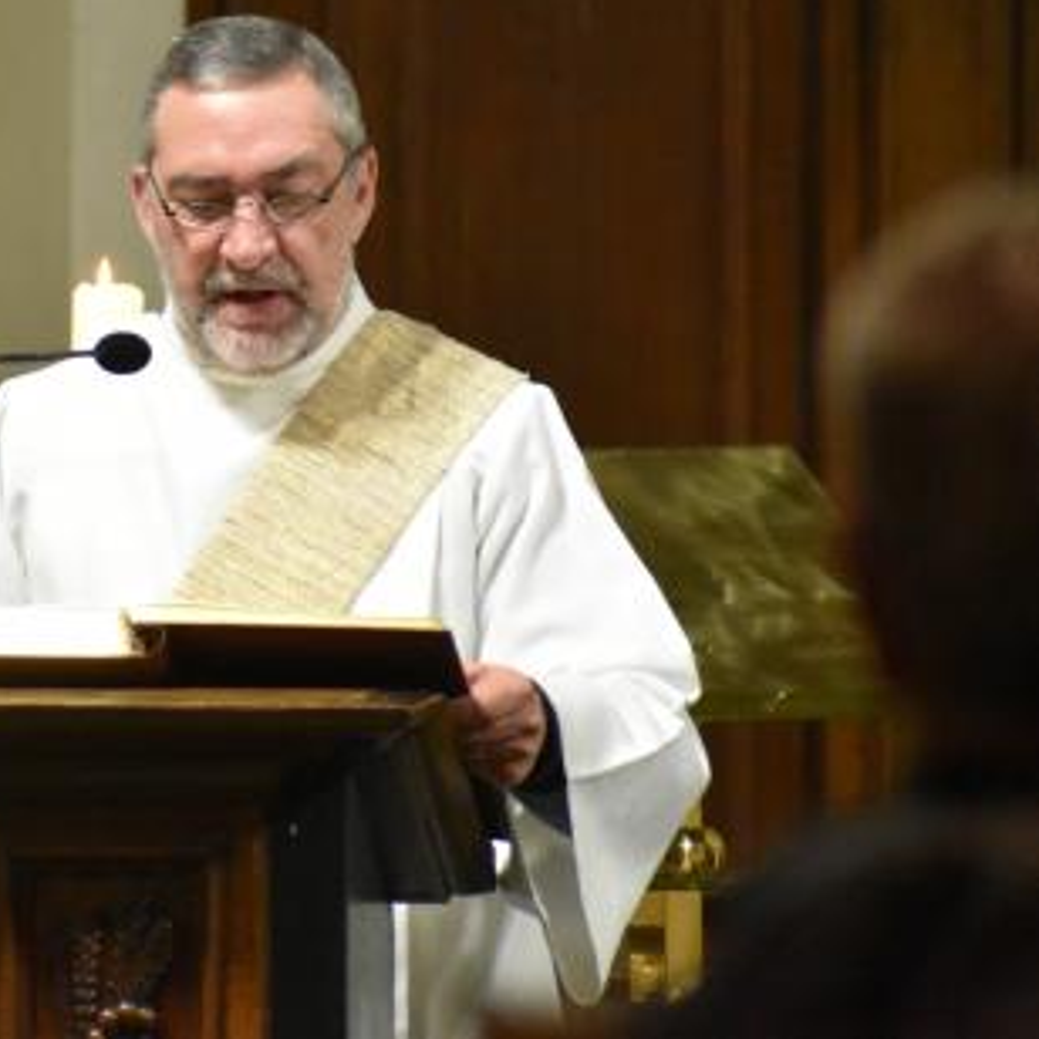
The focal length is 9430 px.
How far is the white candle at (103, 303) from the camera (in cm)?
1189.8
